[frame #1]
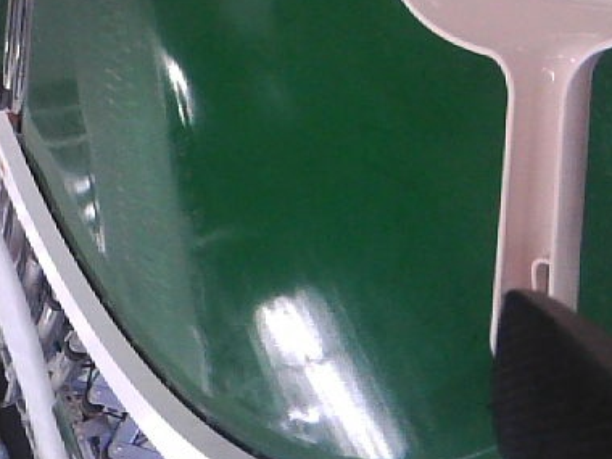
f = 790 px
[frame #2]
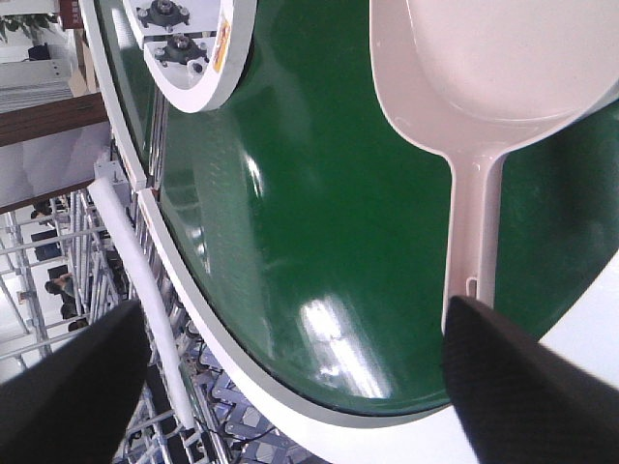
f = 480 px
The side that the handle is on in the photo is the right.
